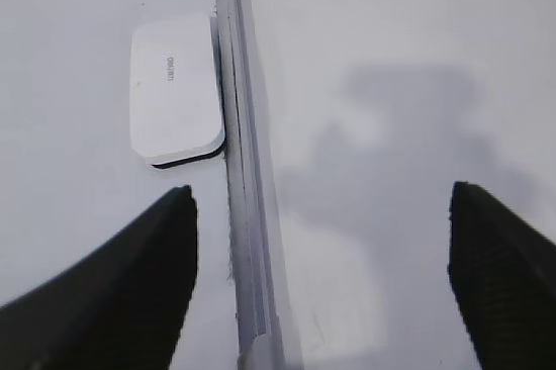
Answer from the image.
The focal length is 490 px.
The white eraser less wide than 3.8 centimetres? nope
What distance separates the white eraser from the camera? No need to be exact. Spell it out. thirty-five centimetres
